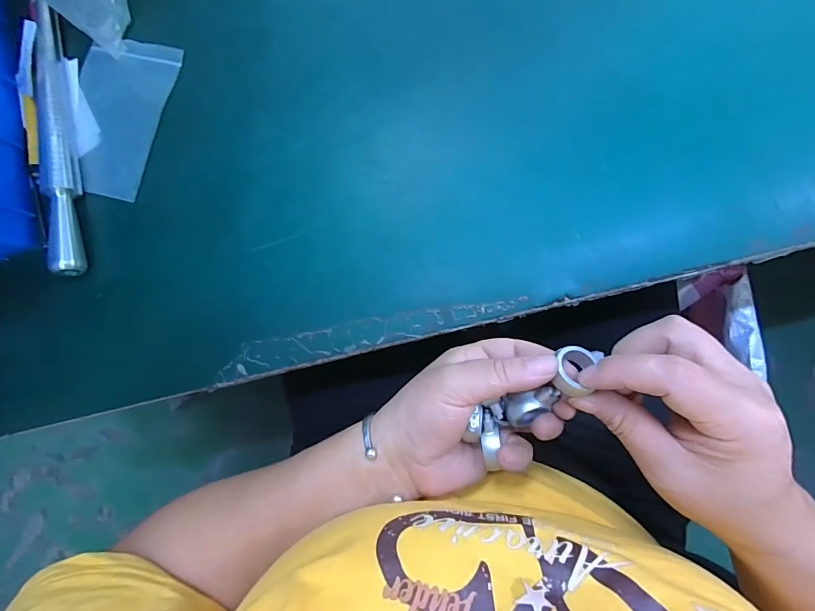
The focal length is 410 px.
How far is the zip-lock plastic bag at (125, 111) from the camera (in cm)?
31.1
